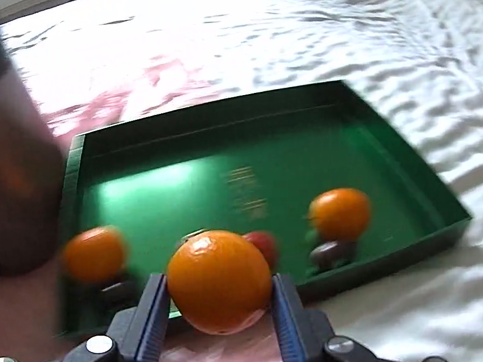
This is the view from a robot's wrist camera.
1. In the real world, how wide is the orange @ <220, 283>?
0.035 m
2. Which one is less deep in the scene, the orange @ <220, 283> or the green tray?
the orange
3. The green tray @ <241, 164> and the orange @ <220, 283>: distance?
0.211 m
